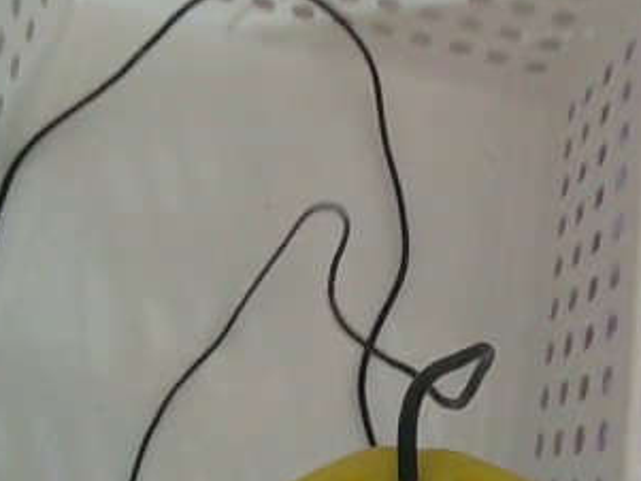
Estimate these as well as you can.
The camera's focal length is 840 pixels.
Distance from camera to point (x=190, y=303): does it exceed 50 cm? nope
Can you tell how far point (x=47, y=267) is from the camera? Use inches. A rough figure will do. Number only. 11
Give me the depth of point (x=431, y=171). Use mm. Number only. 307
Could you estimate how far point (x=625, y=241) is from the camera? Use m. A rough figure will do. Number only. 0.23
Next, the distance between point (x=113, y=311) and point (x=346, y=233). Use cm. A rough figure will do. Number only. 8
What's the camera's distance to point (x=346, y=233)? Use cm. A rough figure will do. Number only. 30
